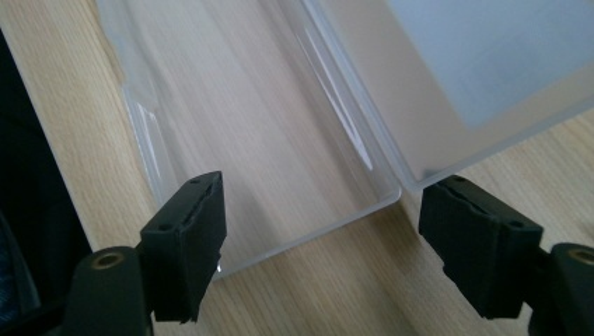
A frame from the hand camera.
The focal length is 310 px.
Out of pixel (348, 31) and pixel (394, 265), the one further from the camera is pixel (348, 31).
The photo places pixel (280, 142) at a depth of 0.119 m.
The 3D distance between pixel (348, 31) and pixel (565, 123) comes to 0.093 m.
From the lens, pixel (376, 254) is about 0.107 m away.
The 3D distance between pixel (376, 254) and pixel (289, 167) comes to 0.044 m.
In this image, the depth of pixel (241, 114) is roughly 0.123 m.
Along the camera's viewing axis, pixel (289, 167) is 0.116 m out.
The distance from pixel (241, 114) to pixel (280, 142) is 0.020 m.
